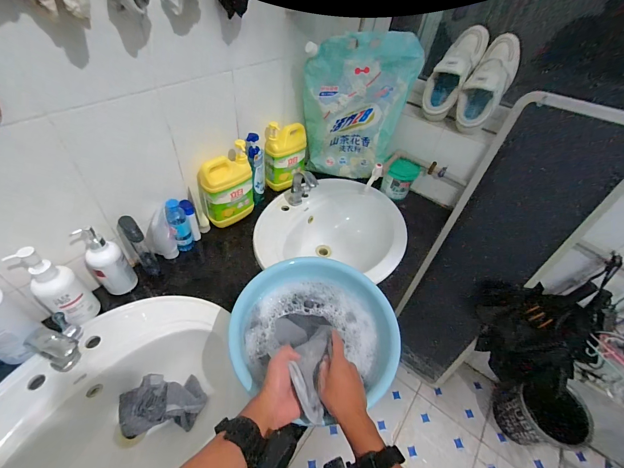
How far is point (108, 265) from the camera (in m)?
0.618
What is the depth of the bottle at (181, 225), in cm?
77.3
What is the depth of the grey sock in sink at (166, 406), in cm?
63.3
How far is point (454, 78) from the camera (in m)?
0.808
